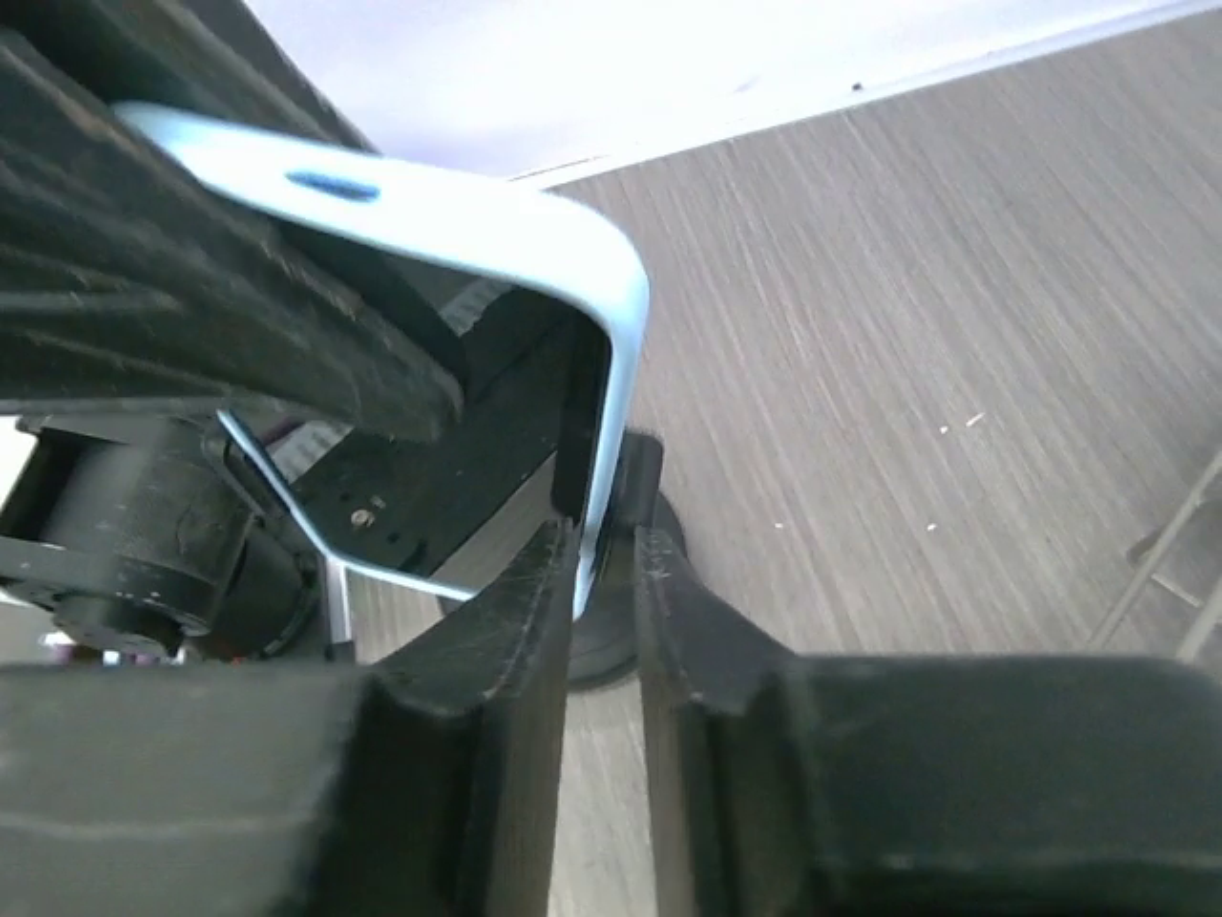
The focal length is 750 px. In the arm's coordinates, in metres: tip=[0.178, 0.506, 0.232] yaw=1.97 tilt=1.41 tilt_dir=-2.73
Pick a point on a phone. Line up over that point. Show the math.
Phone: pixel (472, 228)
Going straight down, the gripper lands at: (599, 547)
Offset right in the image ≈ -0.005 m
Offset up in the image ≈ 0.002 m
Image right, in the arm's axes = (cos(yaw), sin(yaw)) = (cos(1.97), sin(1.97)) = (-0.389, 0.921)
Image up, in the arm's axes = (-sin(yaw), cos(yaw)) = (-0.921, -0.389)
Move = offset right × image right + offset up × image up = -0.005 × (-0.389, 0.921) + 0.002 × (-0.921, -0.389) = (0.000, -0.005) m
Target = tip + move = (0.178, 0.506) + (0.000, -0.005) = (0.178, 0.501) m
Distance to move = √(0.000² + (-0.005)²) = 0.005 m
Already lined up (within 0.02 m)? 0.005 < 0.02, so yes
